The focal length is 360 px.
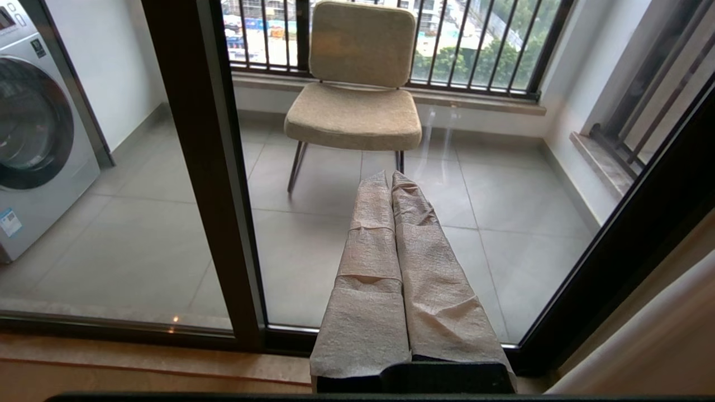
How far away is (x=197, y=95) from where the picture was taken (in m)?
0.60

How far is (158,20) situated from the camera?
20.93 inches

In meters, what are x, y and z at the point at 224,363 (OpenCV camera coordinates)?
(-0.400, 0.466, 1.105)

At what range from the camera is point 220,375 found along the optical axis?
1.08 metres

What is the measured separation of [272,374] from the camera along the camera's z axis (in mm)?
1105

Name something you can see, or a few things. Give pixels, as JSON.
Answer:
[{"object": "door glass", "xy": [335, 234]}]

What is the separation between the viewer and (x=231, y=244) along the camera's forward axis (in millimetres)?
828

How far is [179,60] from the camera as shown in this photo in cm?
56.8

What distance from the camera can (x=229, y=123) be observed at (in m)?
0.68

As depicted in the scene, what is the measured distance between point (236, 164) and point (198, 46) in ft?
0.79

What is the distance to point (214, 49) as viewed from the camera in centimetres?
58.5

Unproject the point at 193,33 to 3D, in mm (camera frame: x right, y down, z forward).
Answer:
(-243, -261, 542)

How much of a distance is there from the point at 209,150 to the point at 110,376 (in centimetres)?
80.3

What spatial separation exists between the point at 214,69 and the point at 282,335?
830mm

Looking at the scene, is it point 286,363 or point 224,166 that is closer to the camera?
point 224,166

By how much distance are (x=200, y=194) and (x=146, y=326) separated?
1.972ft

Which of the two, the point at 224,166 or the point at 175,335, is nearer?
the point at 224,166
